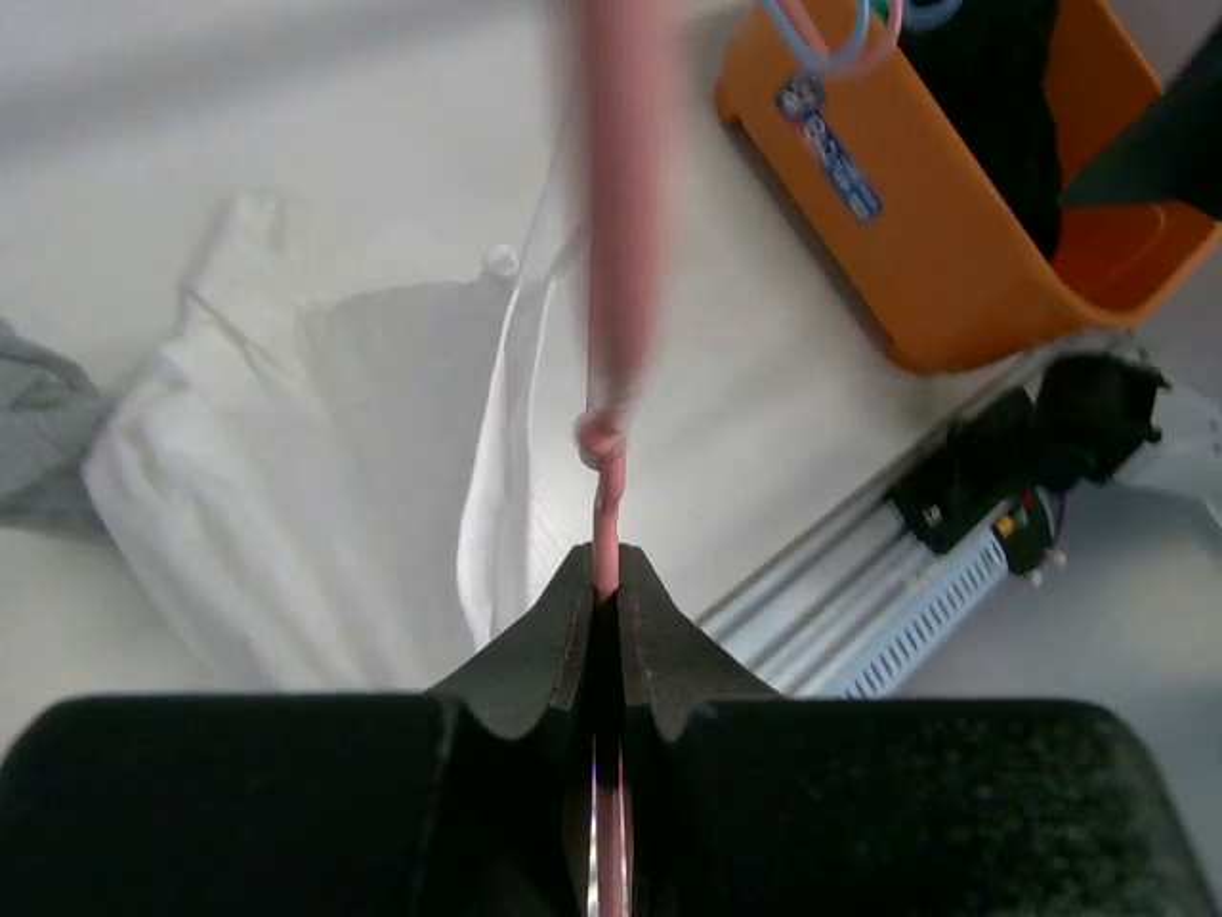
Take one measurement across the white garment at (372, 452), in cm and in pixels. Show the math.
True size ≈ 23.0 cm
Endpoints: (104, 432), (527, 464)
Apparent size = sqrt((527 - 104)^2 + (464 - 432)^2) = 424 px
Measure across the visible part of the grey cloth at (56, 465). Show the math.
True size ≈ 9.3 cm
Endpoints: (56, 354), (56, 532)
Apparent size = 532 - 354 = 178 px
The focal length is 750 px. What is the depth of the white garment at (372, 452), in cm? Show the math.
Distance = focal length * true size / apparent size = 750 * 23.0 / 424 = 40.7 cm
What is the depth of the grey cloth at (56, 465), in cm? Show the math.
Distance = focal length * true size / apparent size = 750 * 9.3 / 178 = 39.2 cm
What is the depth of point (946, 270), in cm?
54.3
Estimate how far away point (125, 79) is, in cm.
44.8
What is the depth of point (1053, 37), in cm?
63.7
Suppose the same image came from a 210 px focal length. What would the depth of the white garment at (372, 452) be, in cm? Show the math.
Distance = focal length * true size / apparent size = 210 * 23.0 / 424 = 11.4 cm
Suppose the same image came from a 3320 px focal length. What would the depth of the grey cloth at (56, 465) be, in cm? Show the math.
Distance = focal length * true size / apparent size = 3320 * 9.3 / 178 = 173.5 cm
